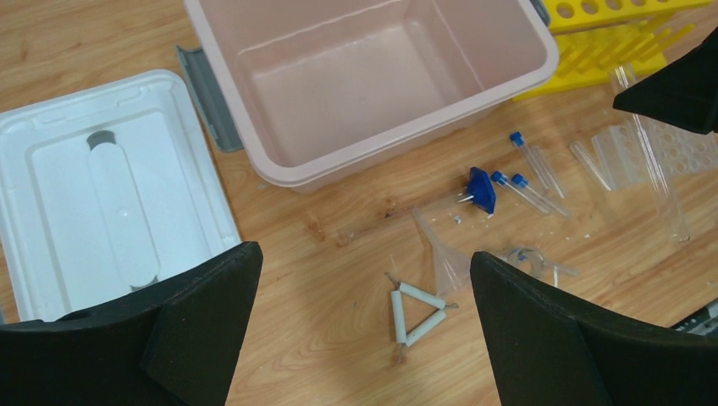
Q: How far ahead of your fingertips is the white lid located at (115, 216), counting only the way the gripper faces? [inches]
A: 6.3 in from the fingertips.
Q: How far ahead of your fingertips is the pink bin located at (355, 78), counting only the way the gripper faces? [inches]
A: 13.4 in from the fingertips.
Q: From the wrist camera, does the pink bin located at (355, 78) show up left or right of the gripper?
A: left
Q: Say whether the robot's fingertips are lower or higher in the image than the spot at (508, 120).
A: The robot's fingertips are lower in the image.
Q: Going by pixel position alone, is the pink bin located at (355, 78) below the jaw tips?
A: No.
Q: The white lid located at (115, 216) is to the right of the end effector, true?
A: No.
